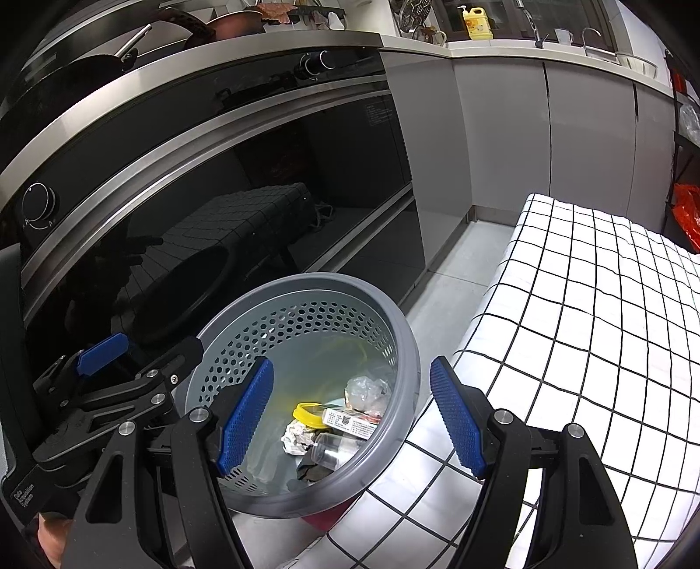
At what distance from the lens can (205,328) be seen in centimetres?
29.8

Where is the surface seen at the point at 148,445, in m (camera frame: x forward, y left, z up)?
(0.061, 0.069, -0.049)

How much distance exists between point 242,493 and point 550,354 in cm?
27.7

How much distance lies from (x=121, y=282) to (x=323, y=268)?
348 millimetres

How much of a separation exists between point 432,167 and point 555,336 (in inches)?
26.61

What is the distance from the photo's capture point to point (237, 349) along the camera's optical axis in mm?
334

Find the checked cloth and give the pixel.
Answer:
(591, 307)

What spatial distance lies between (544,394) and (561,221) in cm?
28.6

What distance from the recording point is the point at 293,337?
0.374m

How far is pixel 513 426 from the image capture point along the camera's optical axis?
0.064m

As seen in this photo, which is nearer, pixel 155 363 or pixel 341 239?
pixel 155 363

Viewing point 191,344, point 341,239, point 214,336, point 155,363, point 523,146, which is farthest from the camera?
point 523,146

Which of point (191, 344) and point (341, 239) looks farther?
point (341, 239)

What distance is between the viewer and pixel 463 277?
0.886 metres

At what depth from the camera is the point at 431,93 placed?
1.982ft

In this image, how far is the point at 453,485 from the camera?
14.0 centimetres

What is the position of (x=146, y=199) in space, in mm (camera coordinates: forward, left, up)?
(233, 243, 118)

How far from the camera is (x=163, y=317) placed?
0.998 feet
